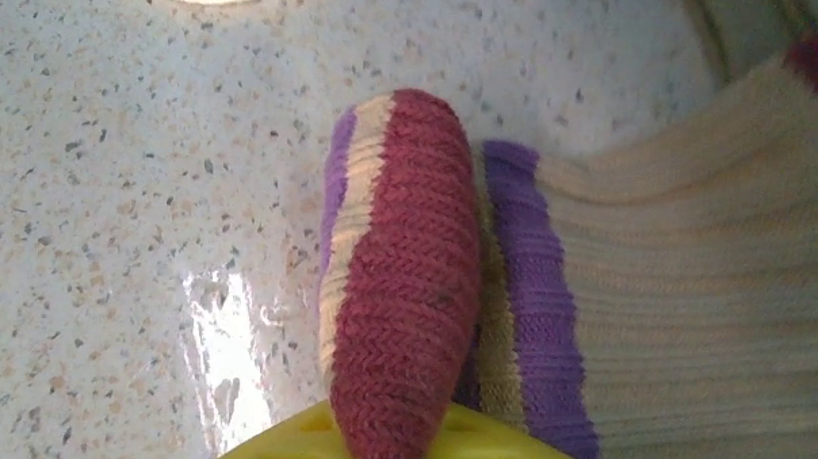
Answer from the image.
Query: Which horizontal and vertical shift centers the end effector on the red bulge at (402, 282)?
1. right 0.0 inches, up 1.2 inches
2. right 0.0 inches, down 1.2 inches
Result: 1
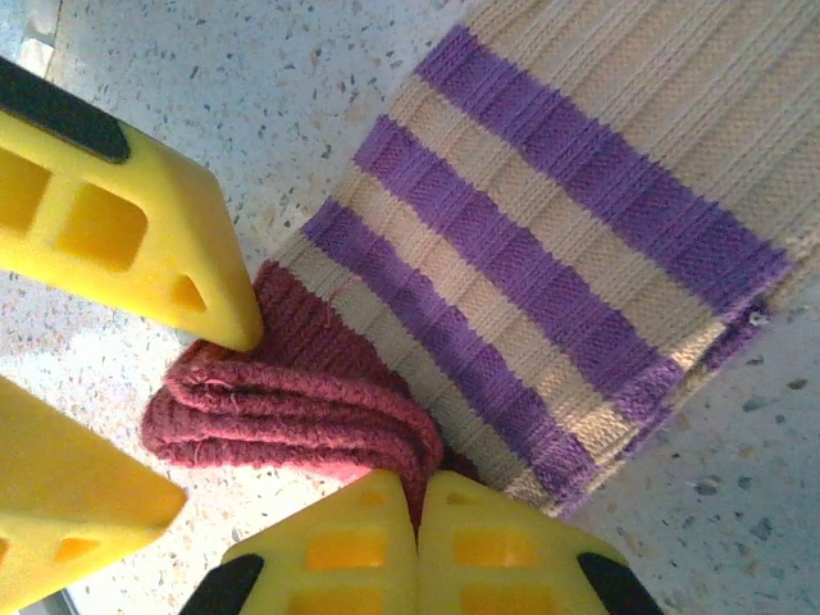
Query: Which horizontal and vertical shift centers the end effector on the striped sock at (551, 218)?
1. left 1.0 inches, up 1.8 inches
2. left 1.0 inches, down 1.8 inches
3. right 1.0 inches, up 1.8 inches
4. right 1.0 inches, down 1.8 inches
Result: 3
